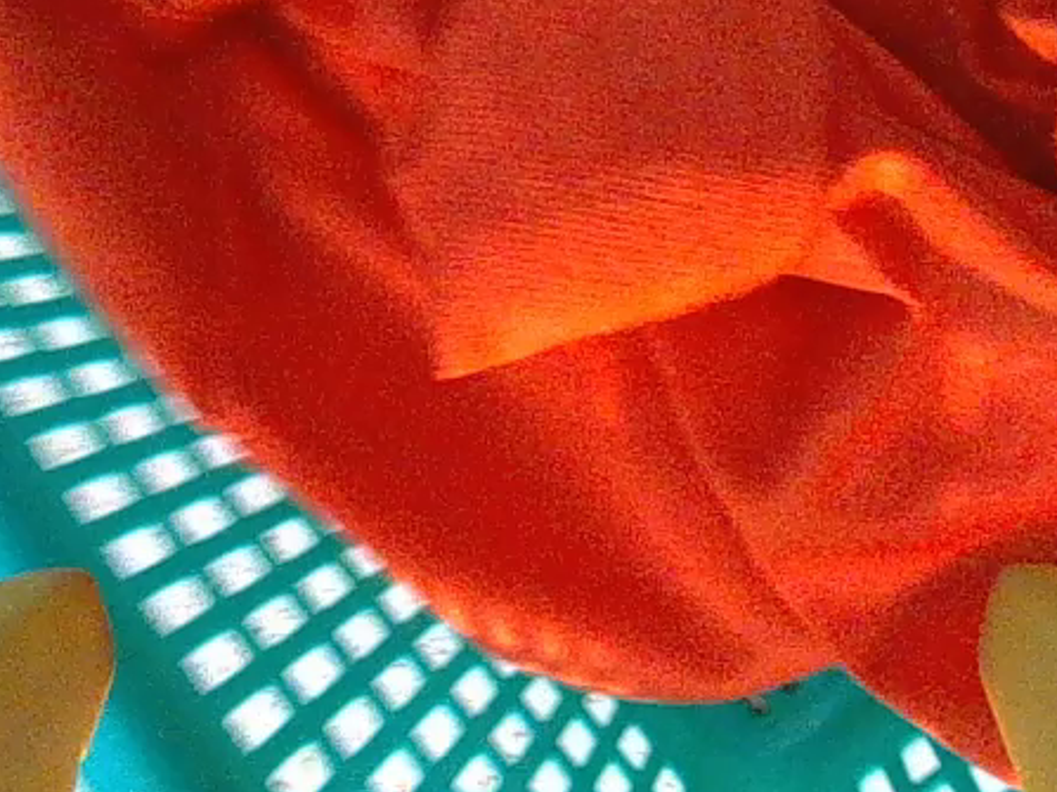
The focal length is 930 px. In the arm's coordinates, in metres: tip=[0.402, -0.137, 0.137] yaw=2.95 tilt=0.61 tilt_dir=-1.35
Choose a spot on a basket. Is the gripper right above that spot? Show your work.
Basket: pixel (53, 405)
Where the gripper would land: (647, 509)
Offset right in the image ≈ -0.091 m
Offset up in the image ≈ 0.019 m
Image right, in the arm's axes = (cos(yaw), sin(yaw)) = (cos(2.95), sin(2.95)) = (-0.982, 0.190)
Image up, in the arm's axes = (-sin(yaw), cos(yaw)) = (-0.190, -0.982)
Move = offset right × image right + offset up × image up = -0.091 × (-0.982, 0.190) + 0.019 × (-0.190, -0.982) = (0.086, -0.036) m
New position = tip + move = (0.402, -0.137) + (0.086, -0.036) = (0.488, -0.173) m
Length of the move = √(0.086² + (-0.036)²) = 0.093 m
Lined up (within 0.02 m)? 0.093 ≥ 0.02, so no
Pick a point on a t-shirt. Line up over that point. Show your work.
T-shirt: pixel (665, 171)
Where the gripper would land: (647, 509)
Offset right in the image ≈ 0.010 m
Offset up in the image ≈ 0.050 m
Image right, in the arm's axes = (cos(yaw), sin(yaw)) = (cos(2.95), sin(2.95)) = (-0.982, 0.190)
Image up, in the arm's axes = (-sin(yaw), cos(yaw)) = (-0.190, -0.982)
Move = offset right × image right + offset up × image up = 0.010 × (-0.982, 0.190) + 0.050 × (-0.190, -0.982) = (-0.019, -0.047) m
New position = tip + move = (0.402, -0.137) + (-0.019, -0.047) = (0.383, -0.184) m
Length of the move = √((-0.019)² + (-0.047)²) = 0.051 m
Lined up before the move (within 0.02 m)? 0.051 ≥ 0.02, so no
